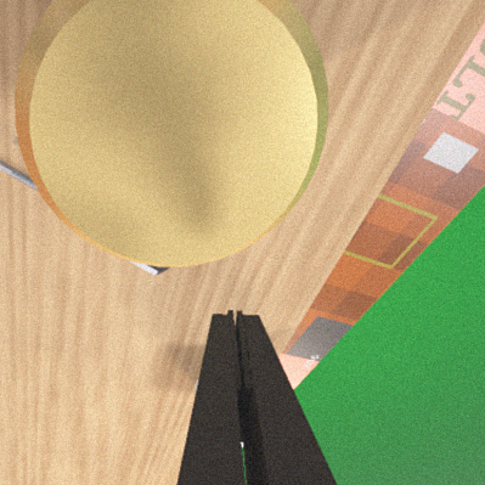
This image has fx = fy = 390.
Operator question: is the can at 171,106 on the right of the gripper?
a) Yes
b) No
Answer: b)
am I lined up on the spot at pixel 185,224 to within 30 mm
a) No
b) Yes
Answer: b)
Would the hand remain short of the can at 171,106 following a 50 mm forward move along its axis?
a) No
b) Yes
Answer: a)
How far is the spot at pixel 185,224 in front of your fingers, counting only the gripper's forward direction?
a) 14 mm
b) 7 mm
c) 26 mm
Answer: c)
